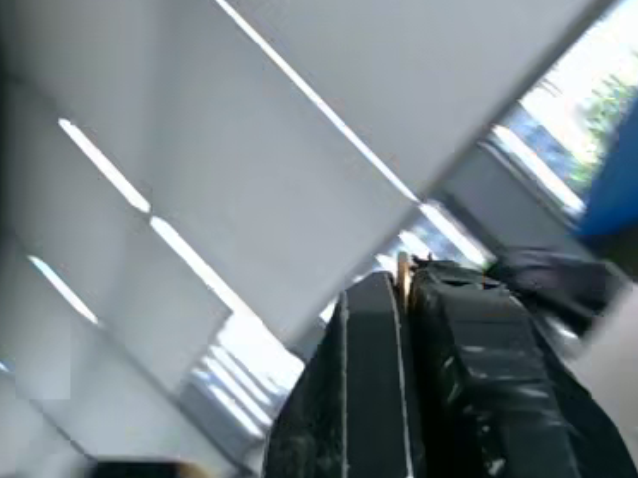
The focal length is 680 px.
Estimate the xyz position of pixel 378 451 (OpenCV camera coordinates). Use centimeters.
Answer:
(0.5, 1.8, 5.9)

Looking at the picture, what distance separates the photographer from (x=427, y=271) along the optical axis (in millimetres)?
86

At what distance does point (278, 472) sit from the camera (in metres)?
0.062

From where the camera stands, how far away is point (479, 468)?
58mm

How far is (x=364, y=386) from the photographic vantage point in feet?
0.215

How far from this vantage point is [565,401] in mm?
62

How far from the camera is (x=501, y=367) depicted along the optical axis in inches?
2.56

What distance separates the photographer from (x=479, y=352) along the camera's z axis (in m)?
0.067

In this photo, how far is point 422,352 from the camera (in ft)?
0.242

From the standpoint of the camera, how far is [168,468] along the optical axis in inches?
9.12
